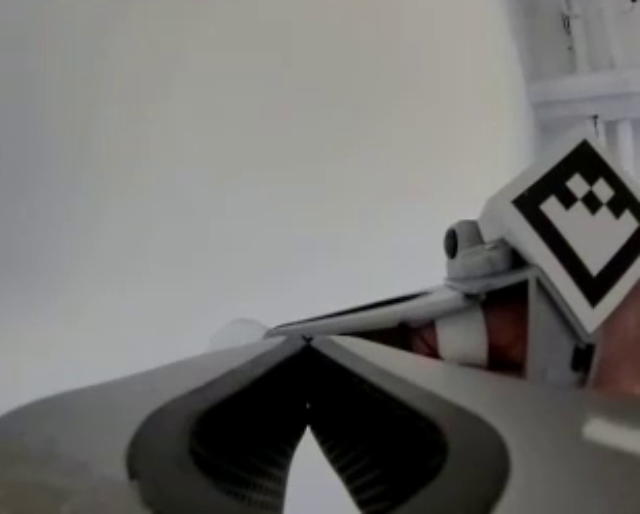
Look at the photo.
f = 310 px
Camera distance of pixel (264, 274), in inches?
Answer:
16.7 inches
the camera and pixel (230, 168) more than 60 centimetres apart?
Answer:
No
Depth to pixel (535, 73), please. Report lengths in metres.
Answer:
1.493 metres
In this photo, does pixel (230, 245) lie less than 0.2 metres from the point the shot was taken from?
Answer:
No
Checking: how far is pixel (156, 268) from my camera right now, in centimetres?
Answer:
32.2 centimetres
